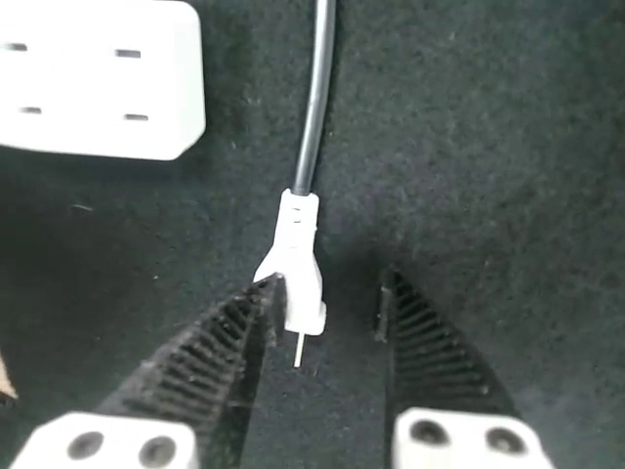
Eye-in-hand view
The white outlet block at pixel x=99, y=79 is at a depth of 8.5 centimeters.
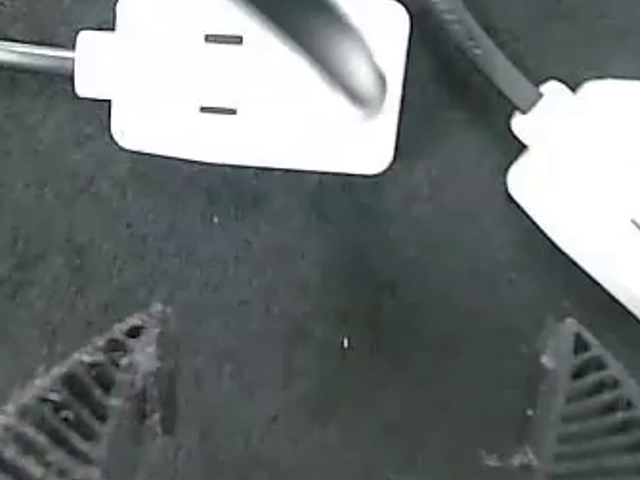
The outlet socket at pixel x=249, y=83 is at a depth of 15.1 centimeters.
